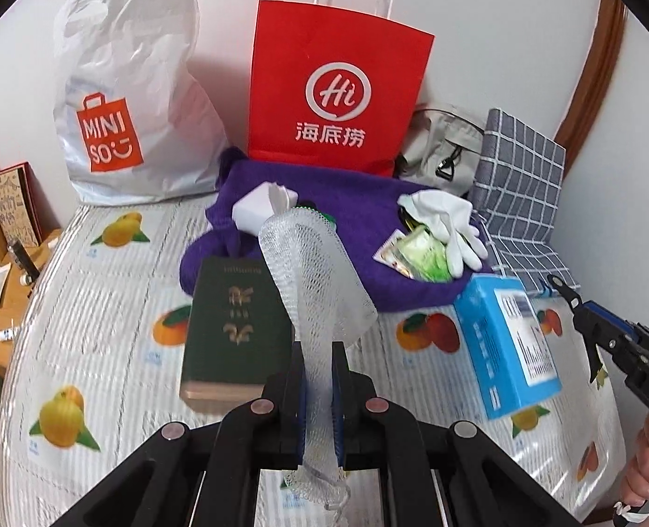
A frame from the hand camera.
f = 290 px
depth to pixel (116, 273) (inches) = 10.4
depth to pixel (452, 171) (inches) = 16.7
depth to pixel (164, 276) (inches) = 10.9
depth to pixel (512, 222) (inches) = 17.3
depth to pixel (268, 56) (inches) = 11.0
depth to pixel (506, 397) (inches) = 8.4
